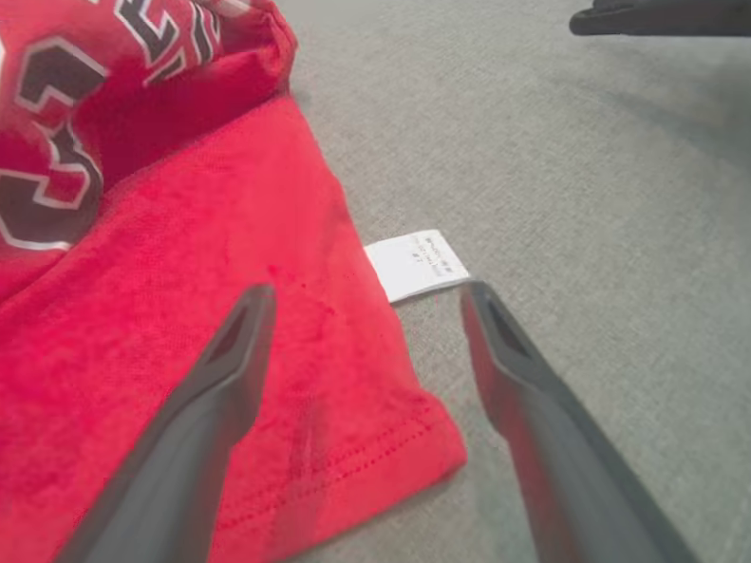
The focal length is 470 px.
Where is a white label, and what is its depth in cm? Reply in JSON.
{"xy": [417, 264], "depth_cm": 16.7}
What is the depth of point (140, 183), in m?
0.188
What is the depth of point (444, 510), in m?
0.124
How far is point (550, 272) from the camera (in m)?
0.169
